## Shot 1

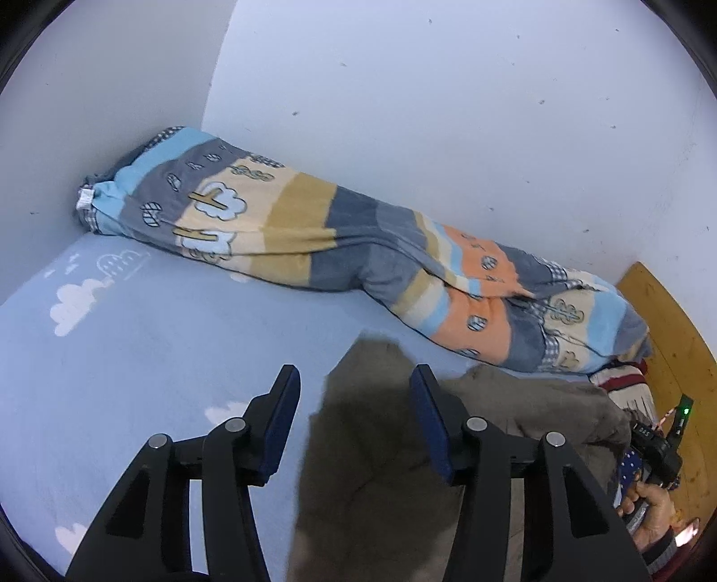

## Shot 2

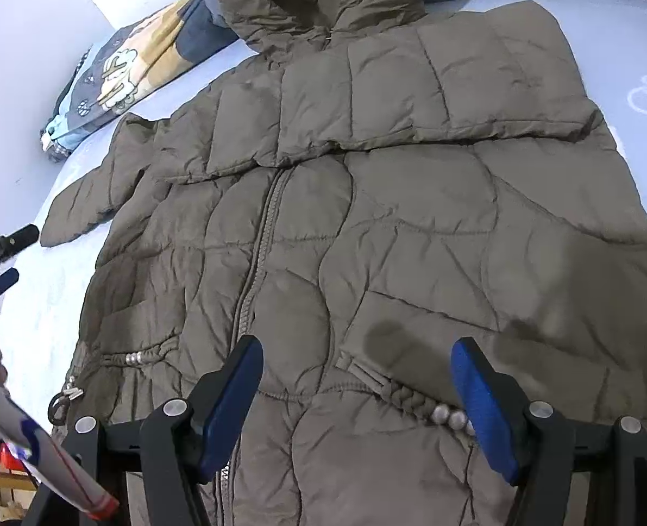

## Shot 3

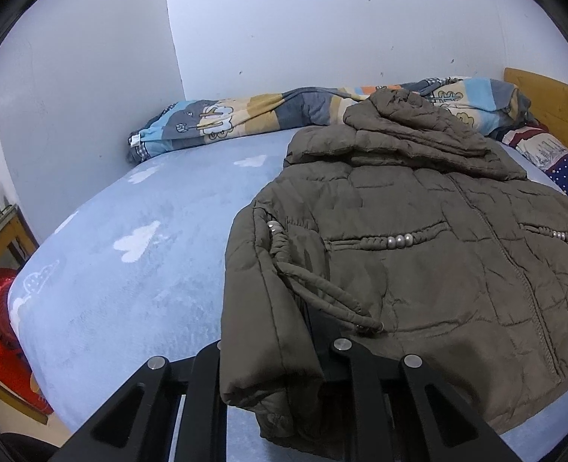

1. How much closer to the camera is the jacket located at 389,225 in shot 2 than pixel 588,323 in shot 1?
36.0 centimeters
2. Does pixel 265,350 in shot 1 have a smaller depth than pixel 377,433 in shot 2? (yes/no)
no
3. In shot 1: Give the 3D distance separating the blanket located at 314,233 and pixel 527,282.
roughly 53.7 centimeters
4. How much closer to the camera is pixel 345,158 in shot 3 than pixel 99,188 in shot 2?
10.2 centimeters
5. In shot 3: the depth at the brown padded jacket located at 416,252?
roughly 17.3 centimeters
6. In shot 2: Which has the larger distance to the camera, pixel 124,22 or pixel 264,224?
pixel 124,22
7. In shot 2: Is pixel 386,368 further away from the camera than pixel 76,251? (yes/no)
no
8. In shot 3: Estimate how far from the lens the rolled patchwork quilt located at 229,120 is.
roughly 71.3 centimeters
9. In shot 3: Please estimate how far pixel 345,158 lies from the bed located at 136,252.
roughly 33.9 centimeters
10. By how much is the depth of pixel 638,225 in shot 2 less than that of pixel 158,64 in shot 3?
70.3 centimeters
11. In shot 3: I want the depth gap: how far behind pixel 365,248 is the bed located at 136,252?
roughly 9.3 centimeters
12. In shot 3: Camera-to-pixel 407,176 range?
roughly 27.7 centimeters
